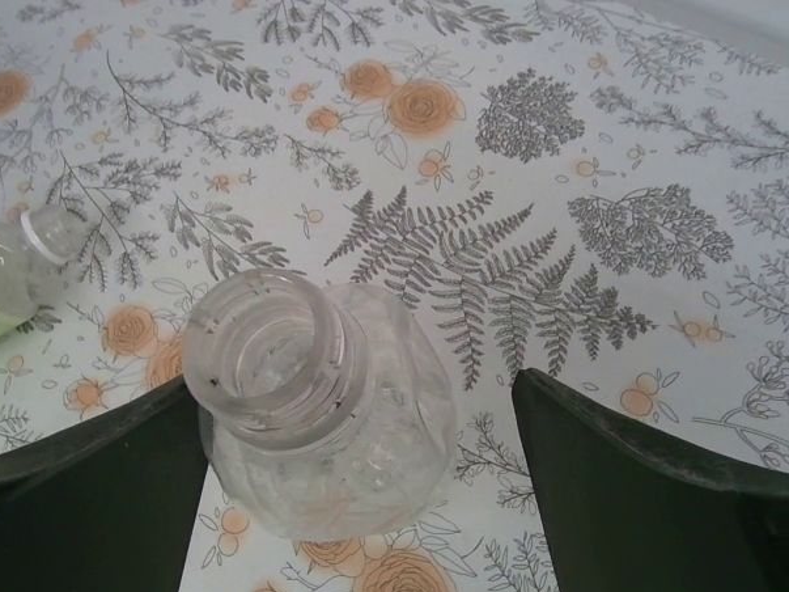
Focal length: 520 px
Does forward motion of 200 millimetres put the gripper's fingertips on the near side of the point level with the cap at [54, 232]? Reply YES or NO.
NO
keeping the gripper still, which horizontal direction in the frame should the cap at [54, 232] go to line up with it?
Right
